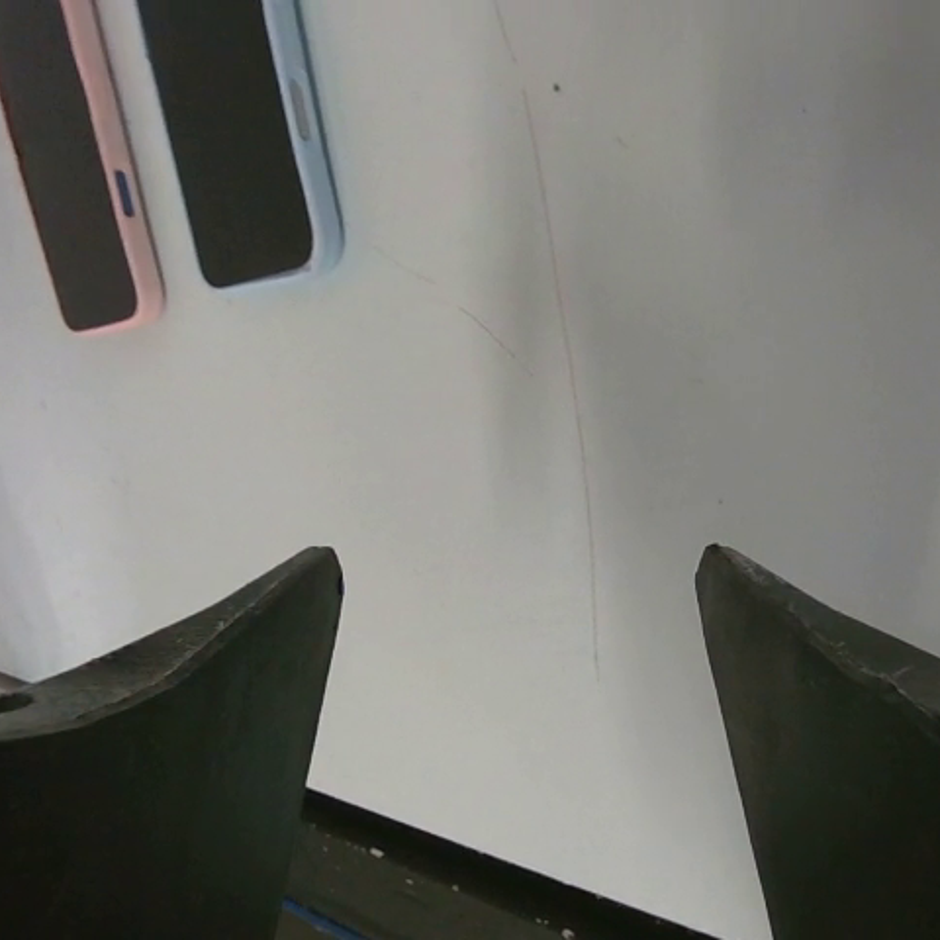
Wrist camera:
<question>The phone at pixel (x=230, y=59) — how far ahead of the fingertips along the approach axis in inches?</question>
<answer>7.9</answer>
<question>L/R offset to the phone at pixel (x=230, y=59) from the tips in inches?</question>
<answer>left 4.0</answer>
